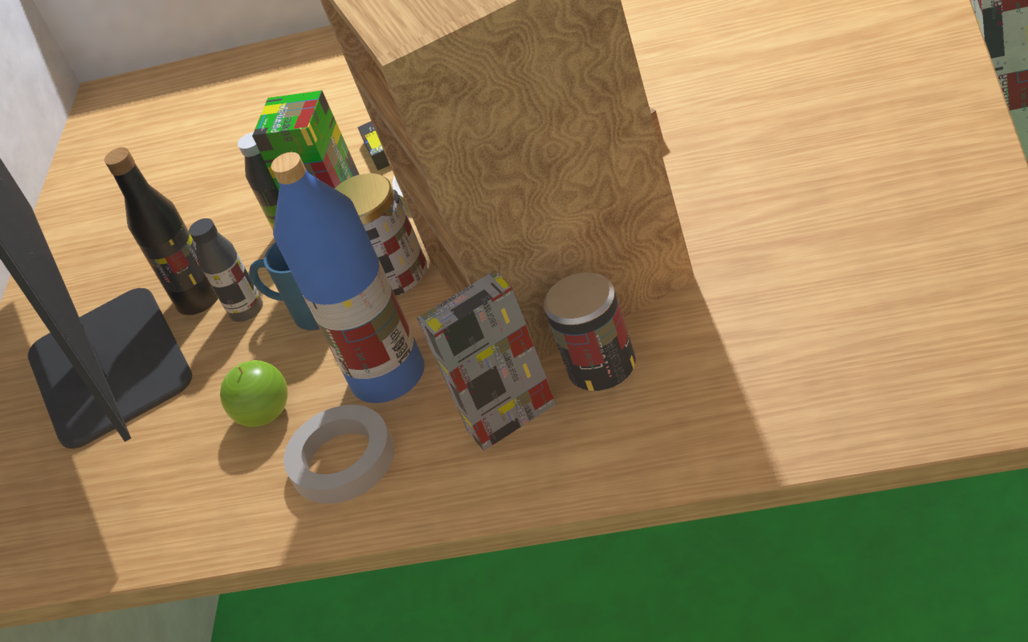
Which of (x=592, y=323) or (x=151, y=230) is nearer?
(x=592, y=323)

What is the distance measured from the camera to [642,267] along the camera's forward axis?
1670mm

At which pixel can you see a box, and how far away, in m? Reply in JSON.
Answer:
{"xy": [487, 359], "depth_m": 1.553}

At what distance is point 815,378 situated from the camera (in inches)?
61.63

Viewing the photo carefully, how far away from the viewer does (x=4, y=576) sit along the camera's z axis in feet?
5.510

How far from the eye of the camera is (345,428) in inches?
66.36

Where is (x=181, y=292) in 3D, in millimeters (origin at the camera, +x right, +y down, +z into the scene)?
(-402, -34, 1883)

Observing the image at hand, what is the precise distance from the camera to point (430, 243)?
1825 millimetres

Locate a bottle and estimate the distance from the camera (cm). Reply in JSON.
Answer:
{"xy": [225, 271], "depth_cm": 182.1}

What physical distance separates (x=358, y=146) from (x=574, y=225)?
555 mm

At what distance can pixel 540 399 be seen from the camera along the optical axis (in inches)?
63.77

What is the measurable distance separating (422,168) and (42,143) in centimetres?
94.4

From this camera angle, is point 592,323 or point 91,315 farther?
point 91,315

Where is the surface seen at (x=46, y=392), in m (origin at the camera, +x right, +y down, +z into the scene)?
(-0.560, 0.085, 1.865)

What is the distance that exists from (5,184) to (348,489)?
0.572 meters

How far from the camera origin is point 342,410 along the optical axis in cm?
168.4

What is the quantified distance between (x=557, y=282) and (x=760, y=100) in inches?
17.97

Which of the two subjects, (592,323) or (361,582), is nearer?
(592,323)

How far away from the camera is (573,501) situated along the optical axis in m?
1.538
